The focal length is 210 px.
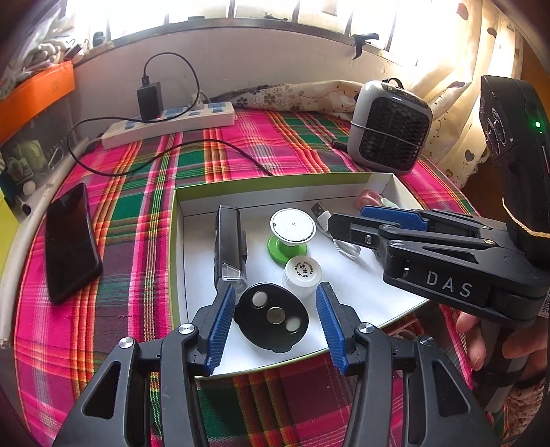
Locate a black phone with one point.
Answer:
(70, 241)

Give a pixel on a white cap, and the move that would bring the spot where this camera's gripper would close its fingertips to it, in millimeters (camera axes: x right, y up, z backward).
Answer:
(303,270), offset (20, 9, -17)

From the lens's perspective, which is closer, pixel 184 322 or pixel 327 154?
pixel 184 322

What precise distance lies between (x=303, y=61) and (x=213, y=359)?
544 mm

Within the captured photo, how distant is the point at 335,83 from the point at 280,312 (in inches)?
17.90

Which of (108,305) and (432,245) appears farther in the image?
(108,305)

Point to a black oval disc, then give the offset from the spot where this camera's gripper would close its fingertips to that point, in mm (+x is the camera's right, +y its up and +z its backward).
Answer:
(272, 318), offset (-2, -16, 10)

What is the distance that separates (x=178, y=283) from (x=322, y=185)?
0.161m

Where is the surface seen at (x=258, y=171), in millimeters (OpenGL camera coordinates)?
(-20, 75, -249)

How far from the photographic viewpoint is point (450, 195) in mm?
300

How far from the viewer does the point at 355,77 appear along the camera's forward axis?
1.355 ft

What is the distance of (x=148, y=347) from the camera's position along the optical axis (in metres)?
0.066

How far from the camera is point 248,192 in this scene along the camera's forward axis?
18.9cm

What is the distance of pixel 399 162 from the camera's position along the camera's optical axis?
0.263 meters

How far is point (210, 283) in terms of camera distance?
0.153 m

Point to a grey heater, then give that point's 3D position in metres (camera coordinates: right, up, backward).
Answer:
[388,132], at (0.157, 0.139, -0.238)

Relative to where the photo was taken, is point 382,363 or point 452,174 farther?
point 452,174

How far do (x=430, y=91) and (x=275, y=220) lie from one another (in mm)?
593

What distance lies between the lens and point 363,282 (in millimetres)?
167

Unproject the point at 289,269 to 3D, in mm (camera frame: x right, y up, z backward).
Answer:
(10, -25, -147)

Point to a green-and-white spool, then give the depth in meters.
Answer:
(292,230), 0.152 meters

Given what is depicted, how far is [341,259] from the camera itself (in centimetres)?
18.0
